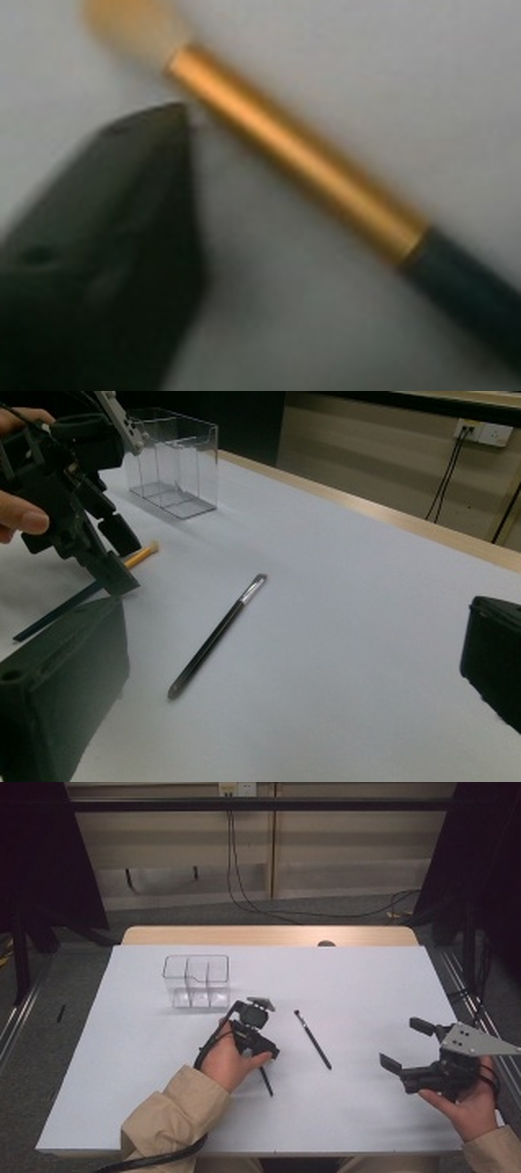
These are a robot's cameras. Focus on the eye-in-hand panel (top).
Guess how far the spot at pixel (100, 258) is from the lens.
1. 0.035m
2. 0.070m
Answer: 2
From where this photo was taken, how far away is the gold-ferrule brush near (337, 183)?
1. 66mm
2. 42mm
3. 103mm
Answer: 3
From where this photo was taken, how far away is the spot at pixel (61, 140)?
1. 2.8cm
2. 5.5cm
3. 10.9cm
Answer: 3
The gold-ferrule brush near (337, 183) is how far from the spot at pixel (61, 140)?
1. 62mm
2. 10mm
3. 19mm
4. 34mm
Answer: 4
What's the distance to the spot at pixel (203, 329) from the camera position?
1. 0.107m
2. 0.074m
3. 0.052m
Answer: 1
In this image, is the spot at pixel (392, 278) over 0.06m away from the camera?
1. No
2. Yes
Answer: 2
